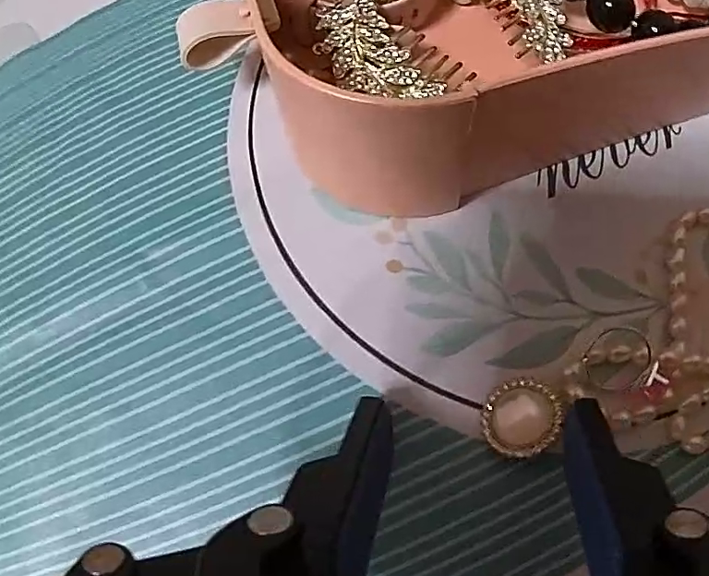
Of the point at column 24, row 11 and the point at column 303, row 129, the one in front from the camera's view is the point at column 303, row 129.
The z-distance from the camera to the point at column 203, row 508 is 12.8 cm.
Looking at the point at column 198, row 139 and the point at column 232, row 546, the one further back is the point at column 198, row 139.
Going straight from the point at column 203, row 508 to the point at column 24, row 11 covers 21.0 cm.
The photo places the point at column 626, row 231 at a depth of 13.9 cm.
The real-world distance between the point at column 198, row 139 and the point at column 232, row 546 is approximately 12.0 cm.
